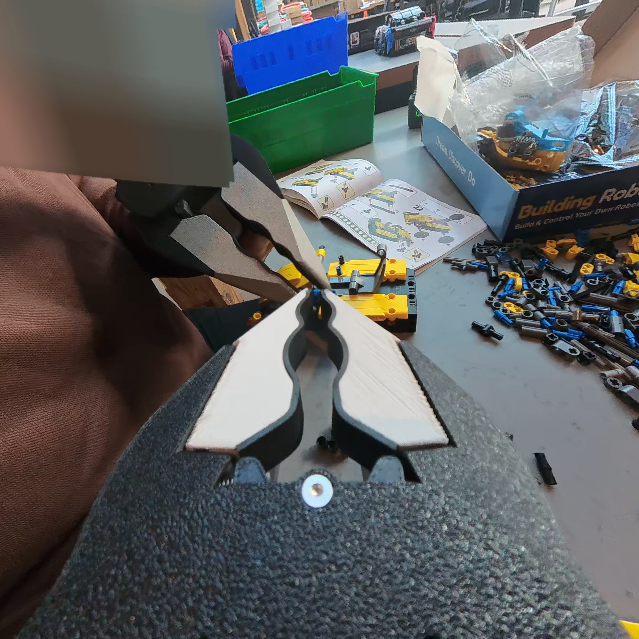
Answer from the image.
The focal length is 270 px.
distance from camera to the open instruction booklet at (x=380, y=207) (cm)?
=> It's about 36.1 cm away.
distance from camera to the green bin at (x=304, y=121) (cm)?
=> It's about 48.5 cm away.
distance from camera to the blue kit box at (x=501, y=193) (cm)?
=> It's about 26.6 cm away.
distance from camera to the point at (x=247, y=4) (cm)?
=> It's about 398.5 cm away.
